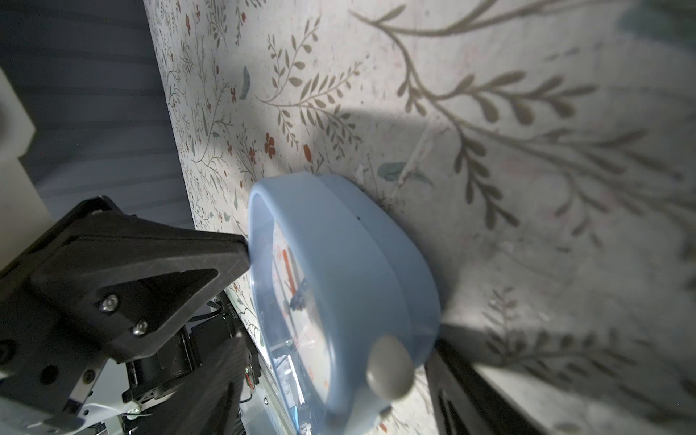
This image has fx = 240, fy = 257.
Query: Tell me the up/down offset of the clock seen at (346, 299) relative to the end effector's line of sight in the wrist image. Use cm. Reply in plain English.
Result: To bring the jaws onto the clock seen at (346, 299) vertically in the wrist view, the gripper should travel 3.6 cm up.
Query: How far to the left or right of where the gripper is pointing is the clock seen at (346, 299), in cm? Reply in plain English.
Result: The lateral shift required before the jaws line up with the clock seen at (346, 299) is 0.2 cm right.
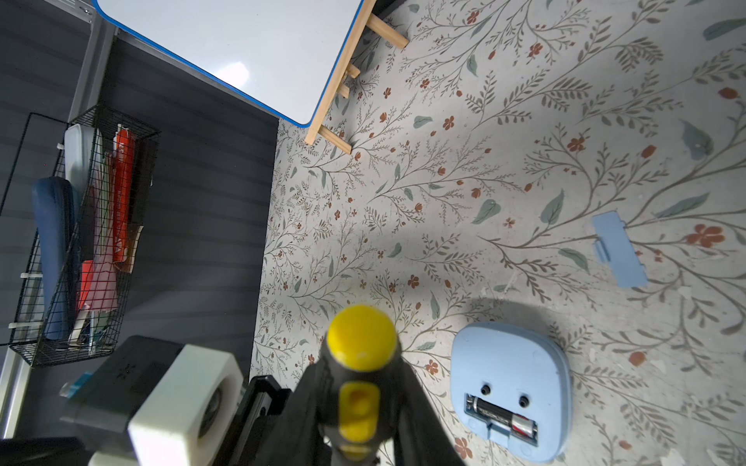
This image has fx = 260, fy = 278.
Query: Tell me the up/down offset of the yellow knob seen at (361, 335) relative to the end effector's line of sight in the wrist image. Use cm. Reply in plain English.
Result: To bring the jaws onto the yellow knob seen at (361, 335) vertically in the wrist view, the gripper should travel 3.3 cm up.
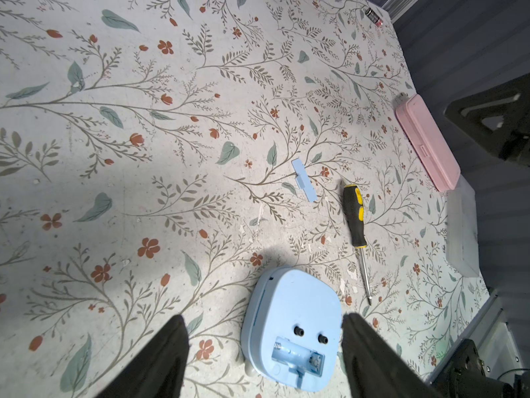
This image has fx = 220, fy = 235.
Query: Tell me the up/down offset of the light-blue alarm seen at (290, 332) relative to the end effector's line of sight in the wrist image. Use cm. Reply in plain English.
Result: To bring the jaws onto the light-blue alarm seen at (290, 332) vertically in the wrist view, the gripper should travel 9.7 cm down.
